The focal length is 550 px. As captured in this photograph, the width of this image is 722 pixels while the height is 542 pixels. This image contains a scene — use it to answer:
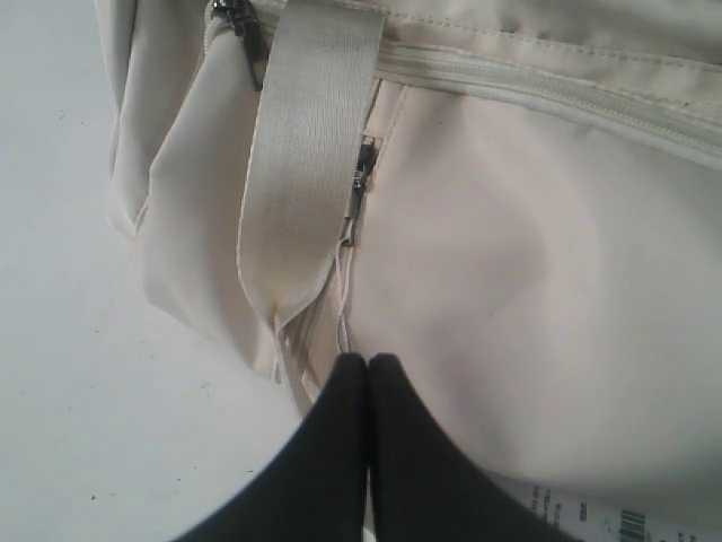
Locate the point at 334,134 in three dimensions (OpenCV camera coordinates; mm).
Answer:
(-9, -39, 197)

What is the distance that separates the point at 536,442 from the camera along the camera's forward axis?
0.181 metres

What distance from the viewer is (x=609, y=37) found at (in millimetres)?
183

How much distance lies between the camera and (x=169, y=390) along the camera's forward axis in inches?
9.93

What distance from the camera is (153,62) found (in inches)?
8.79

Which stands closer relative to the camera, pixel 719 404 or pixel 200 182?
pixel 719 404

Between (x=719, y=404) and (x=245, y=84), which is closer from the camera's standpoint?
(x=719, y=404)

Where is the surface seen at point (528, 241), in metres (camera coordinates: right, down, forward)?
(0.055, -0.001, 0.182)

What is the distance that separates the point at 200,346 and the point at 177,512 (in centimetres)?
7.5

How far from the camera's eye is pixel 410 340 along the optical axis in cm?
20.1

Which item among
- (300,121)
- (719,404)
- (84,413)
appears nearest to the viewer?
(719,404)

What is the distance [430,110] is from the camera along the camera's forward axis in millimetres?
205

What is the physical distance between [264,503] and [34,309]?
278 millimetres

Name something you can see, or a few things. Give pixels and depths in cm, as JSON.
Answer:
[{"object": "webbing handle", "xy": [306, 147], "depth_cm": 19.7}, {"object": "white barcode tag", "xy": [598, 515], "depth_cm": 18.6}]

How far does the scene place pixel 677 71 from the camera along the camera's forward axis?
0.177 metres

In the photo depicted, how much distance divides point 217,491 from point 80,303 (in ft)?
0.444

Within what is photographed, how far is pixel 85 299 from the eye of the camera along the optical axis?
295 mm

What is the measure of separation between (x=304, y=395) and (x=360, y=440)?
0.442ft
